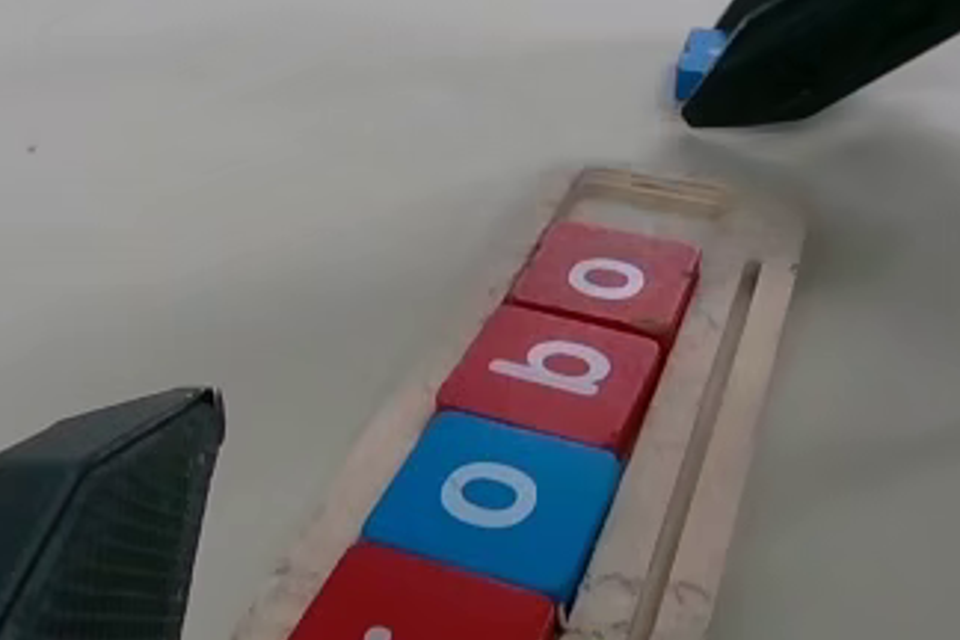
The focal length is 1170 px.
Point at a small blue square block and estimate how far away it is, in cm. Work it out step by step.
Pixel: (493, 499)
Edges: (403, 468), (597, 533)
Span in pixels = sqrt((597 - 403)**2 + (533 - 468)**2) = 205 px
Physical span ~ 3.4 cm
Depth = focal length * physical span / span in pixels = 1170 * 3.4 / 205 = 19.4 cm
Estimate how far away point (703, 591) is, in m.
0.18
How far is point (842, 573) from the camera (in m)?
0.19
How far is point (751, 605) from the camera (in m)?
0.19
